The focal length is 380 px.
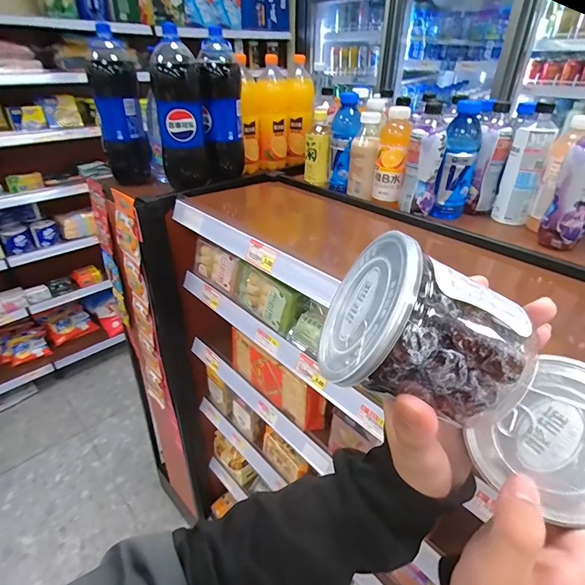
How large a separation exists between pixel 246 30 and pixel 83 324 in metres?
1.980

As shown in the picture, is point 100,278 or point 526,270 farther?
point 100,278

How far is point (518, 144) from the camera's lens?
0.670 meters

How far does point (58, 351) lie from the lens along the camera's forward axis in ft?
6.921

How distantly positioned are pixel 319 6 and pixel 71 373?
265.1cm

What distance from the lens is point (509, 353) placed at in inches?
6.99

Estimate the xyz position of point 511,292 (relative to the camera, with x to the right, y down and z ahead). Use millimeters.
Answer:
(435, 0, 748)

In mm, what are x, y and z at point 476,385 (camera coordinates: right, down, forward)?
(88, 45, 180)

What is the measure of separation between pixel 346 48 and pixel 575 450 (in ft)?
8.861

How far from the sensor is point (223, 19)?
6.854ft

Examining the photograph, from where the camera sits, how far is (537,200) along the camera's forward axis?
68.5cm

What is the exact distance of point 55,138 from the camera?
1503 mm

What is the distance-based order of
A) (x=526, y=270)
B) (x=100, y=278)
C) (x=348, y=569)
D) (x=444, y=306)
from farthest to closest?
(x=100, y=278) → (x=526, y=270) → (x=348, y=569) → (x=444, y=306)

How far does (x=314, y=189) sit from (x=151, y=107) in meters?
0.433

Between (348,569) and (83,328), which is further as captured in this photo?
(83,328)

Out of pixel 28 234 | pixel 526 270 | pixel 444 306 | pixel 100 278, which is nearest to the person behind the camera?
pixel 444 306

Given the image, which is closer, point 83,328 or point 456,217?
point 456,217

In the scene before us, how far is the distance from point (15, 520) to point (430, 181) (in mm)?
1861

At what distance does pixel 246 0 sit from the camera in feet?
6.962

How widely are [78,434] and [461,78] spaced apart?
9.608 ft

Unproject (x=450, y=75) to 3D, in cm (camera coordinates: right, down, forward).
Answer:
(97.1, -133.5, 231.7)

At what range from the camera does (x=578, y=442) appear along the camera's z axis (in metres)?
0.197

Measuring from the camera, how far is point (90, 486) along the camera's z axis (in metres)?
1.628
